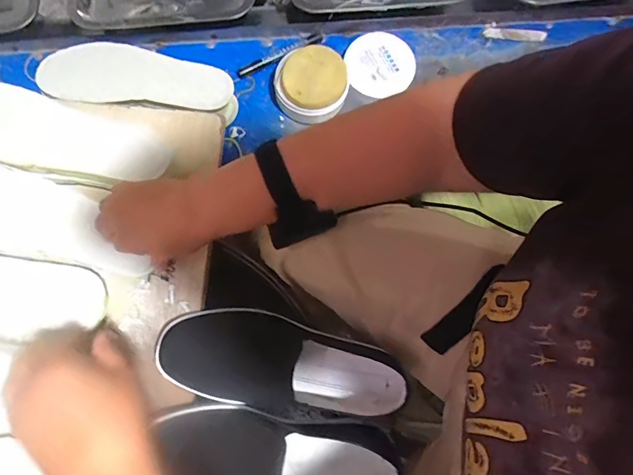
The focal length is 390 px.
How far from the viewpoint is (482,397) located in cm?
28.0

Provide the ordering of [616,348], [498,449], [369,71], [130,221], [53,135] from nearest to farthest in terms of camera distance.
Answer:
[616,348], [498,449], [130,221], [53,135], [369,71]

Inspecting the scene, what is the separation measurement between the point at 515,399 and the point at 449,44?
21.51 inches

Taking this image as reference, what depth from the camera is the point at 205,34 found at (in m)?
0.58

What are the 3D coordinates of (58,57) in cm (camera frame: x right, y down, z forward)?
(-35.1, -24.4, 50.7)

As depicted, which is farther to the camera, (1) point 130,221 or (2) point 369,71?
(2) point 369,71

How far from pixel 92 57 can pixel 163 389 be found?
447 mm

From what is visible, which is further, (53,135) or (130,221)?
(53,135)

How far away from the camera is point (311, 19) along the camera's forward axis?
0.58 meters

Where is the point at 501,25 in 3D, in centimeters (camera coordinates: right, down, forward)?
(28.8, -33.3, 63.6)

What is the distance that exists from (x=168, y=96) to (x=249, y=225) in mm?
303

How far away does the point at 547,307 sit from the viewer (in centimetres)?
25.7

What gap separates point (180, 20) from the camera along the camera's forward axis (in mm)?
555

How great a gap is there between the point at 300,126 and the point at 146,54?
232mm

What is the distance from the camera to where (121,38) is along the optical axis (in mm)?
574

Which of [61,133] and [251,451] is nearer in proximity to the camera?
[251,451]

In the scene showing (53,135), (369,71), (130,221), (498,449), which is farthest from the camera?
(369,71)

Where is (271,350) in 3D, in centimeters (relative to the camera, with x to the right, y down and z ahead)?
(-5.3, 13.0, 44.5)

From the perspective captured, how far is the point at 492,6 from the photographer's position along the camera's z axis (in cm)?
61.9

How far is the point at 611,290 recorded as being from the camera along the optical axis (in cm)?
23.6

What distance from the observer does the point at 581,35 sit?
0.66 metres

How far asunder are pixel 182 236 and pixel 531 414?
303mm

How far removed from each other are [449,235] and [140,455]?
0.38 meters
